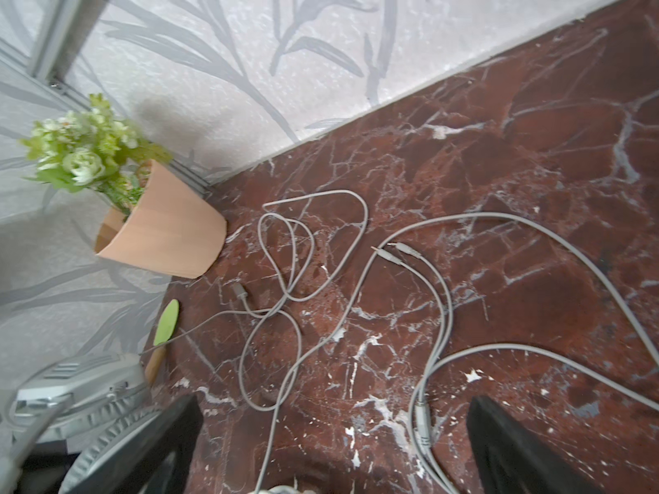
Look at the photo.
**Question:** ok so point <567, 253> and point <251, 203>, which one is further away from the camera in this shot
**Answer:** In terms of distance to the camera, between point <567, 253> and point <251, 203> the larger belongs to point <251, 203>.

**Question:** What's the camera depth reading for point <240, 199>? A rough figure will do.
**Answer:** Point <240, 199> sits 26 in from the camera.

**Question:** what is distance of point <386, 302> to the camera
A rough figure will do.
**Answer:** The range from the camera to point <386, 302> is 13 in.

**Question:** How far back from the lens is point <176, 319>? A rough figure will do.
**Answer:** The range from the camera to point <176, 319> is 24 in.

